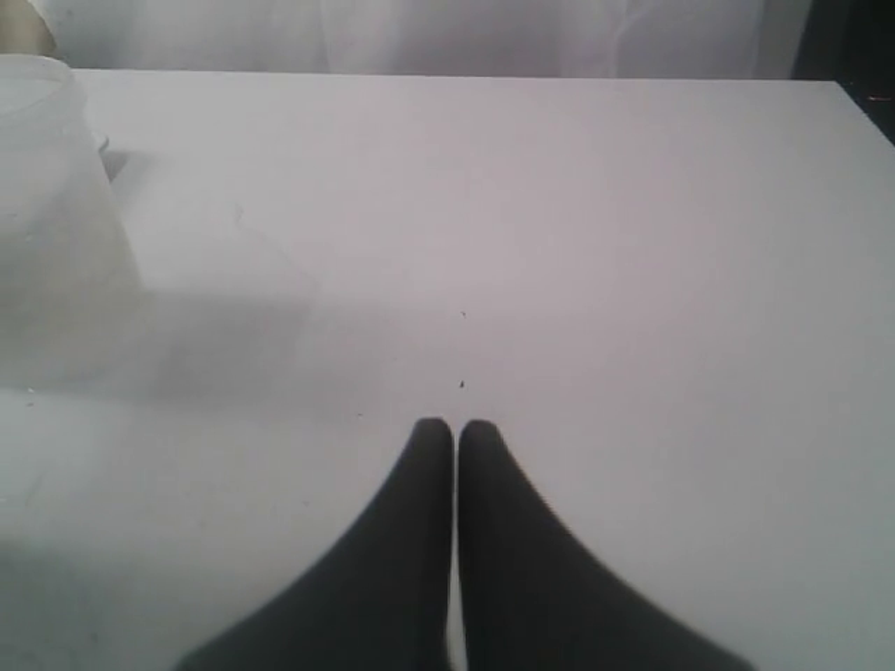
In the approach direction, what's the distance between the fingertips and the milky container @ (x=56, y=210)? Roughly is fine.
20 cm in the pointing direction.
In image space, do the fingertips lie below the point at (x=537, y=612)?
No.
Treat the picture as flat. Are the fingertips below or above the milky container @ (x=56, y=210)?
In the picture, the fingertips are below the milky container @ (x=56, y=210).
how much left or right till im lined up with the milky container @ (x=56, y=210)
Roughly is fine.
Close to 17 cm left.
